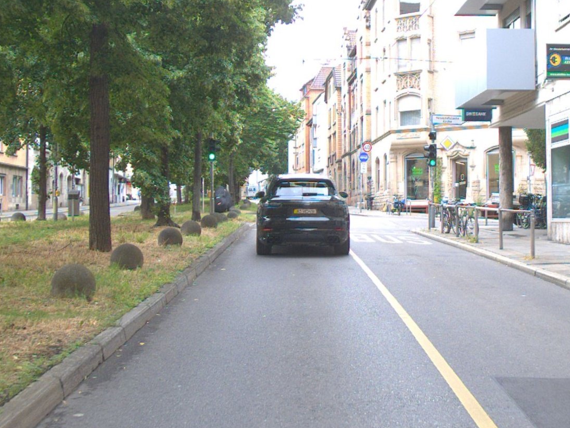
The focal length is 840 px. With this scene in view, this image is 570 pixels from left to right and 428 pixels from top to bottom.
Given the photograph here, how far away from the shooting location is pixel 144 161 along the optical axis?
2048 centimetres

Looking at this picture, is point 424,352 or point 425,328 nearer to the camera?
point 424,352

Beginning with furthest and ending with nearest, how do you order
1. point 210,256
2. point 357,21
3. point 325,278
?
point 357,21, point 210,256, point 325,278

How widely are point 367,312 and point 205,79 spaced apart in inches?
480

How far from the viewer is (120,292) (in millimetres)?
9774

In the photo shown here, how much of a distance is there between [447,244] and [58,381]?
57.2ft

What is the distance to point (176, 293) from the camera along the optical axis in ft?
36.4

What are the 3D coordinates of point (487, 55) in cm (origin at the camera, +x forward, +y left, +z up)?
(2274, -557, 413)

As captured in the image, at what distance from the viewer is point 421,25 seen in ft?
168

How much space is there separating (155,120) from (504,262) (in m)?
7.50

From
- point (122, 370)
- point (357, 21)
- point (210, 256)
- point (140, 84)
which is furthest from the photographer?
point (357, 21)

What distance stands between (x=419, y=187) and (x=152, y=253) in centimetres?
4245

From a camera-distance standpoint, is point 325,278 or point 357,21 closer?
point 325,278

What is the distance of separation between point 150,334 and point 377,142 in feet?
169

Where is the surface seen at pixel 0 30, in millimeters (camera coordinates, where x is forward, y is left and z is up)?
(15710, 5225, 3216)

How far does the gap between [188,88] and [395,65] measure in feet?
109

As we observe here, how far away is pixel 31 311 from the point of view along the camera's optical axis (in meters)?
8.79

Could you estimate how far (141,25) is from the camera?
43.4 ft

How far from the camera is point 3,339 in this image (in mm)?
7226

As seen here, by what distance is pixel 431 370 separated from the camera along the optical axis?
6.97 m

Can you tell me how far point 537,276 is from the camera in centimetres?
1442

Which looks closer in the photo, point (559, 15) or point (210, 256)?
point (210, 256)

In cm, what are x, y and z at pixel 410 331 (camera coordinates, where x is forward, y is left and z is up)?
(865, -129, -115)
